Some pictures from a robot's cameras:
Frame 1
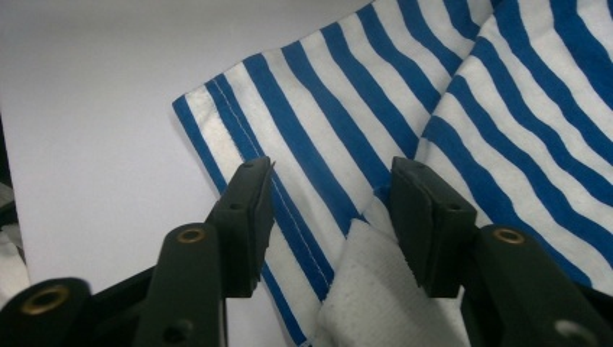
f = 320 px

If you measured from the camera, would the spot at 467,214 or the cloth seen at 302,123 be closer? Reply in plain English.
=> For the spot at 467,214 versus the cloth seen at 302,123, closer to the camera is the spot at 467,214.
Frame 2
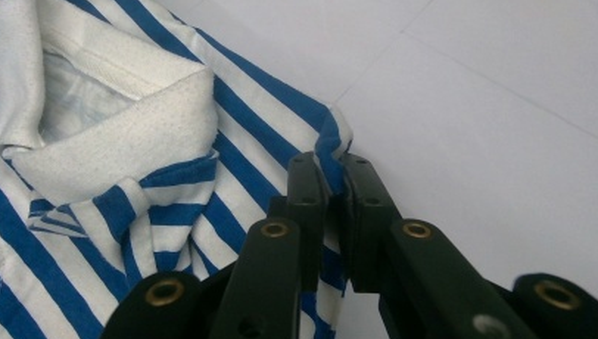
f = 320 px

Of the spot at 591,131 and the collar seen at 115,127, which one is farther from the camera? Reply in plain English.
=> Ranking the collar seen at 115,127 and the spot at 591,131 by depth, the farther comes out as the spot at 591,131.
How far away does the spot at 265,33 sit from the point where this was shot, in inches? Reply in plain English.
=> The range from the camera to the spot at 265,33 is 8 inches.
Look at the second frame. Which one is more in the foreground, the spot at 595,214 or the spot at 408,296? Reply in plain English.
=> Looking at the spot at 595,214 and the spot at 408,296, the camera sits closer to the spot at 408,296.
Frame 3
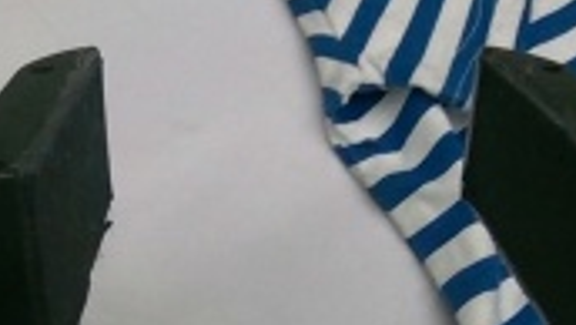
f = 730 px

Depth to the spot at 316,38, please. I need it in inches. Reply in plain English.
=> The spot at 316,38 has a depth from the camera of 10 inches.
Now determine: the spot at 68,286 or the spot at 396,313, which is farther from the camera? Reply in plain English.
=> Comparing how far the spot at 68,286 and the spot at 396,313 are from the camera, the farther is the spot at 396,313.
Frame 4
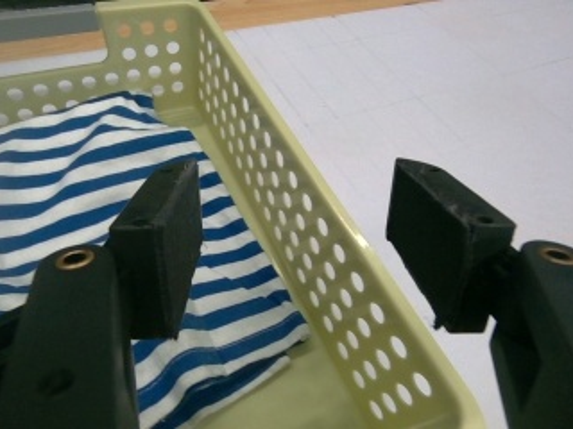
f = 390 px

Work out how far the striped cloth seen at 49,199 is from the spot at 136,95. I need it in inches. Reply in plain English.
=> Measured in 3D, the distance from the striped cloth seen at 49,199 to the spot at 136,95 is 4 inches.
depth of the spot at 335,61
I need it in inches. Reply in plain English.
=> From where the picture was taken, the spot at 335,61 is about 15 inches away.
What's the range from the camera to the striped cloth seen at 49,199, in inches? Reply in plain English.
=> The camera is separated from the striped cloth seen at 49,199 by 9 inches.
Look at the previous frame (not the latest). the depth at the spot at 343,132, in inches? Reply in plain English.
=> Looking through the camera, the spot at 343,132 is about 9 inches away.
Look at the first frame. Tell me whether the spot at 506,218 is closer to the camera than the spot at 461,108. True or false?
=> True.
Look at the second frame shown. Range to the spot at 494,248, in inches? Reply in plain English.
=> The spot at 494,248 has a depth from the camera of 6 inches.
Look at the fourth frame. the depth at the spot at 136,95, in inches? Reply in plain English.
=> The distance between the camera and the spot at 136,95 comes out to 11 inches.
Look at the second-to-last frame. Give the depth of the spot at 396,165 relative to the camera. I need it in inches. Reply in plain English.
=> The distance between the camera and the spot at 396,165 comes out to 9 inches.
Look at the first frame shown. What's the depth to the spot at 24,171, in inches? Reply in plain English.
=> Judging by eye, the spot at 24,171 is 5 inches from the camera.
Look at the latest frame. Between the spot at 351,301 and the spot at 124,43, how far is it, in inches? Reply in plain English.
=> The actual distance between the spot at 124,43 and the spot at 351,301 is close to 9 inches.
